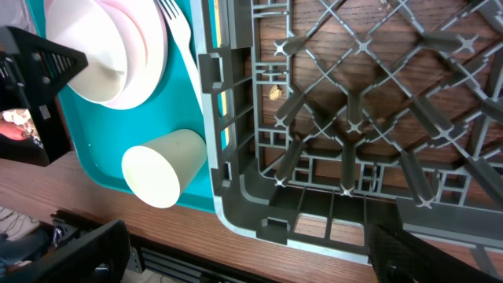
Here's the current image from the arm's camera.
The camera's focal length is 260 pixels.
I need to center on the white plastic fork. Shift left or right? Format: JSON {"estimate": "left"}
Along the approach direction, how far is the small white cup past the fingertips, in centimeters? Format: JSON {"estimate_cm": 15.8}
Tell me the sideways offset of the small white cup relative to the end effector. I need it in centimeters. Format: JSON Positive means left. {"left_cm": 9.0}
